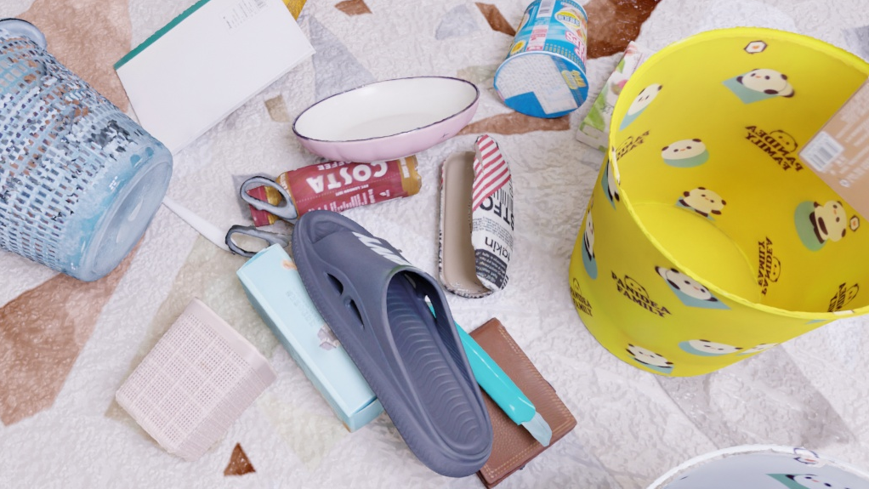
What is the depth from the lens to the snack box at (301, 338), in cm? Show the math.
Edges: (255, 254), (361, 427)
Physical size across the view ≈ 18.7 cm
Size in pixels = √((361 - 255)² + (427 - 254)²) = 203 px
Focal length ≈ 780 px
Depth = focal length · physical size / size in pixels = 780 · 18.7 / 203 = 71.9 cm
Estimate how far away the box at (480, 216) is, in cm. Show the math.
Edges: (478, 136), (477, 298)
Physical size across the view ≈ 16.2 cm
Size in pixels = √((478 - 477)² + (298 - 136)²) = 162 px
Depth = focal length · physical size / size in pixels = 780 · 16.2 / 162 = 78.0 cm
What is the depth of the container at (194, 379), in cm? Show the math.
Edges: (239, 333), (151, 437)
Physical size across the view ≈ 12.2 cm
Size in pixels = √((239 - 151)² + (437 - 333)²) = 136 px
Depth = focal length · physical size / size in pixels = 780 · 12.2 / 136 = 70.0 cm
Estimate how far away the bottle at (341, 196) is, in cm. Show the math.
Edges: (246, 203), (418, 170)
Physical size across the view ≈ 17.9 cm
Size in pixels = √((418 - 246)² + (203 - 170)²) = 175 px
Depth = focal length · physical size / size in pixels = 780 · 17.9 / 175 = 79.8 cm
